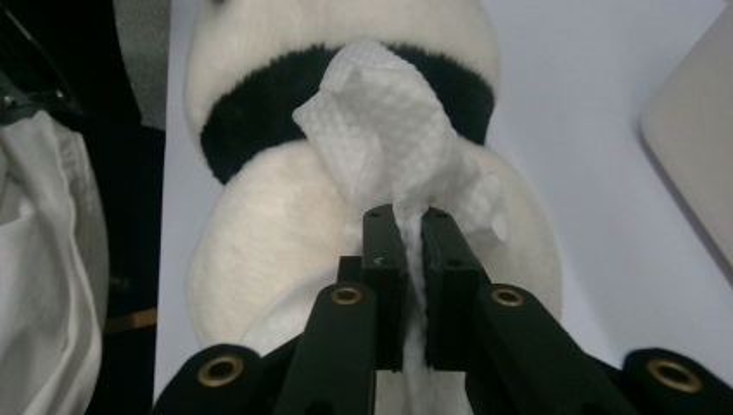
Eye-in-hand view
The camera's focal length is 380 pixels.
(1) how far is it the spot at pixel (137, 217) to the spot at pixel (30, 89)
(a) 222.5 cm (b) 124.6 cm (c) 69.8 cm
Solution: (b)
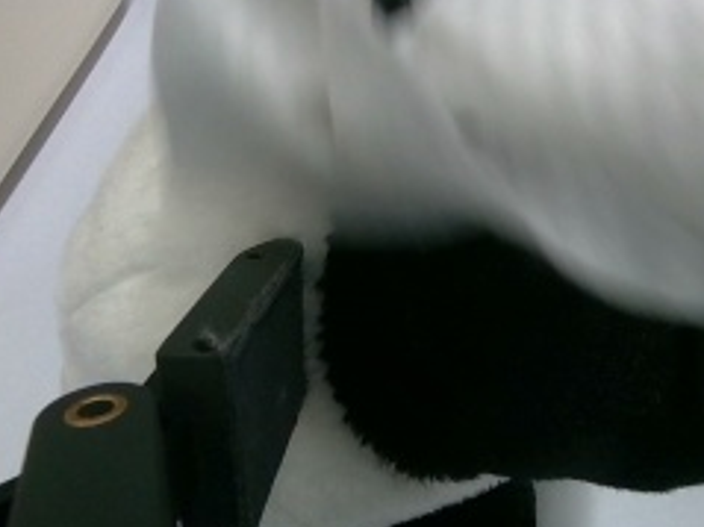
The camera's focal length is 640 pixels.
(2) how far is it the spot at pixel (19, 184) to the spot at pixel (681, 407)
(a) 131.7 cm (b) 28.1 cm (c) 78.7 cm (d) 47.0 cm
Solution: (b)
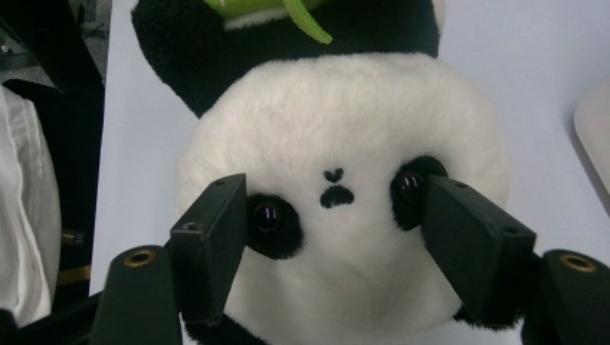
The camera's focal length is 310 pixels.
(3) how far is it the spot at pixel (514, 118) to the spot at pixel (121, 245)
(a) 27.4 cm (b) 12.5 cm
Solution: (a)
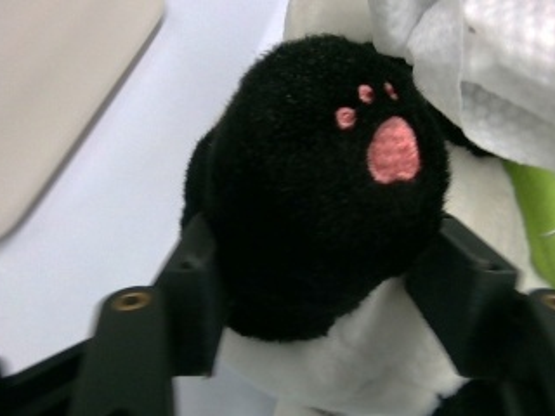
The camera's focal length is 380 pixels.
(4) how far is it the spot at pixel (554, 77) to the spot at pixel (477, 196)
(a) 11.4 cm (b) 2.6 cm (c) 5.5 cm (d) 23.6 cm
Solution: (c)
